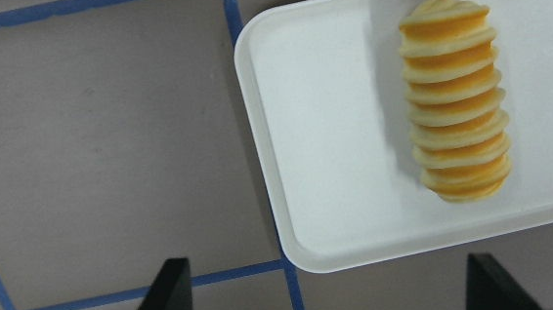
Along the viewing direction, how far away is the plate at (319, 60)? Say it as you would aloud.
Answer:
thirty-two centimetres
